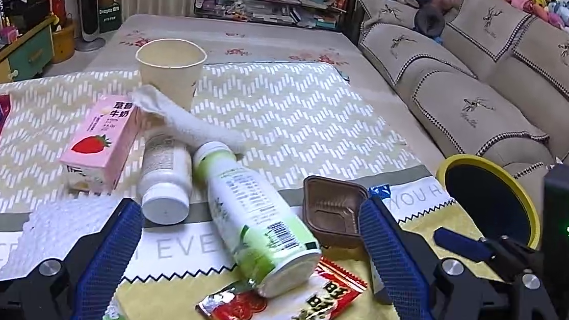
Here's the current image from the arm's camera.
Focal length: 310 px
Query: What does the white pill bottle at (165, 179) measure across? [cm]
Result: Approximately 4.4 cm.
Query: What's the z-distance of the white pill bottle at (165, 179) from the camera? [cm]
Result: Approximately 24.8 cm.
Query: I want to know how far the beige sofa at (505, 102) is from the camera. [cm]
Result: Approximately 118.4 cm.
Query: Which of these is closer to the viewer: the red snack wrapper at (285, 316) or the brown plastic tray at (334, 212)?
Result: The red snack wrapper.
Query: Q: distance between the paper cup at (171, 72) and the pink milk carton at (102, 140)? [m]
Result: Approximately 0.103 m.
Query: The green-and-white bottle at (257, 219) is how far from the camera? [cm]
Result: Approximately 21.3 cm.
